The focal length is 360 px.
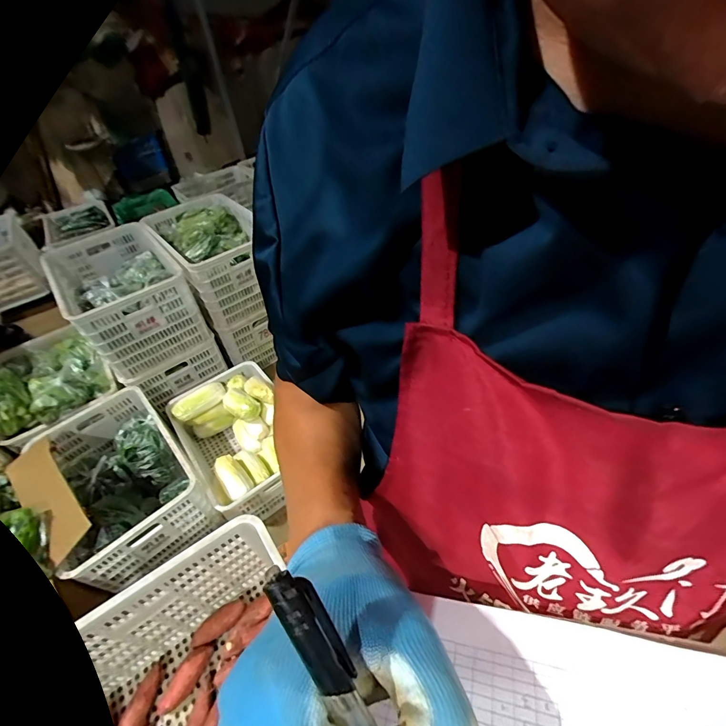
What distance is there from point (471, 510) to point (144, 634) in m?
1.026

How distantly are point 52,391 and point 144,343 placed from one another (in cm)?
37.4

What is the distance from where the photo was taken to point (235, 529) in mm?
832

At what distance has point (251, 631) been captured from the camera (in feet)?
2.938

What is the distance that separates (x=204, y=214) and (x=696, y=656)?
1924mm

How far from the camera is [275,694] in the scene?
0.438 feet

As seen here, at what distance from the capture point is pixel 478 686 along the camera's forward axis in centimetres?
19.5

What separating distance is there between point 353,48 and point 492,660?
1.095 ft

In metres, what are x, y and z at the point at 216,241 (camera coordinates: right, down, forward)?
(-0.642, -0.532, 1.589)

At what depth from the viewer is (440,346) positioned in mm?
194

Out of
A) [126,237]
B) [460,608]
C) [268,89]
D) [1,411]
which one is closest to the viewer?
[460,608]

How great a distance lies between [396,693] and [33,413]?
5.760ft

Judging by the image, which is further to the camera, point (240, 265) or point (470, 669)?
point (240, 265)

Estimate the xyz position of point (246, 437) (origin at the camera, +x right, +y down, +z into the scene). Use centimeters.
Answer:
(-47.6, 30.5, 148.8)

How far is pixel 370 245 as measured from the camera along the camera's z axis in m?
0.189

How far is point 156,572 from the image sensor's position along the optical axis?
2.475 feet

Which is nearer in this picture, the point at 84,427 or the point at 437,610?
the point at 437,610

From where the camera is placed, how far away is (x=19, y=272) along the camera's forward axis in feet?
6.948

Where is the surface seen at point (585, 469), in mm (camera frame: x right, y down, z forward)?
(106, 51, 173)

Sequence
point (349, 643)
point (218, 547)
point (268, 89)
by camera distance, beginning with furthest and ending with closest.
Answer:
1. point (268, 89)
2. point (218, 547)
3. point (349, 643)

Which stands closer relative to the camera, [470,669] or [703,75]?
[703,75]

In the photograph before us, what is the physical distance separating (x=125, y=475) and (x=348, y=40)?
1.600m

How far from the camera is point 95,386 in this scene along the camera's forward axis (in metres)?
1.482
